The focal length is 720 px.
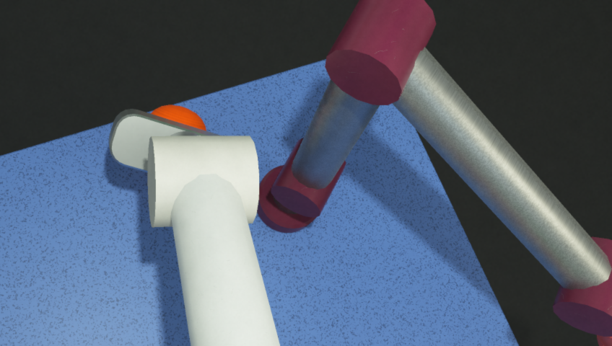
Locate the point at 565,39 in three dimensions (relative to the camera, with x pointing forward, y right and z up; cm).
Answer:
(223.1, 80.7, 41.6)

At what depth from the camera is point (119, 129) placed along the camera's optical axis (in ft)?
2.50

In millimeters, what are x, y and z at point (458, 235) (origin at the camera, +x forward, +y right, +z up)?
(1056, 225, -92)

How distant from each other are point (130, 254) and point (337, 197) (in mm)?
296

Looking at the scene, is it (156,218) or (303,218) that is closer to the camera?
(156,218)

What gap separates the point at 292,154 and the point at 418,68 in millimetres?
325

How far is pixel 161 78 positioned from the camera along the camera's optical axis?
5.969 ft

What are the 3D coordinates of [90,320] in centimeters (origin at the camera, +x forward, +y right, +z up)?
(87.9, -26.4, -18.1)

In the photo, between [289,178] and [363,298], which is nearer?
[289,178]

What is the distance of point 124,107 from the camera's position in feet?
5.81

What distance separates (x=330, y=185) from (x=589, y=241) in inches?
12.26

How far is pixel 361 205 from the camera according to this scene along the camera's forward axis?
1.03 meters

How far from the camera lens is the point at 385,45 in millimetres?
558

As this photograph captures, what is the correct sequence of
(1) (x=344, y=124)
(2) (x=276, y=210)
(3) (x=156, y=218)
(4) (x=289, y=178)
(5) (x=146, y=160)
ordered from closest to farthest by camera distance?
(3) (x=156, y=218) < (1) (x=344, y=124) < (5) (x=146, y=160) < (4) (x=289, y=178) < (2) (x=276, y=210)

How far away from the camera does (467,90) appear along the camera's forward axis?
2070mm

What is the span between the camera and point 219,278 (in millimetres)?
540

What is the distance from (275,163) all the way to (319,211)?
166mm

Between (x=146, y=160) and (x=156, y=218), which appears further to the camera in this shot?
(x=146, y=160)

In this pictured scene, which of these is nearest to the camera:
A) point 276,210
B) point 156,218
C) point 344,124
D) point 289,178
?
point 156,218

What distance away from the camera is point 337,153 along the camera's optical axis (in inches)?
29.54

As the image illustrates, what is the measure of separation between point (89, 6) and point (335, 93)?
1.35 m

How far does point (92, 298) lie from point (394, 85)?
0.51 m

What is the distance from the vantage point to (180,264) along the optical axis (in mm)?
579
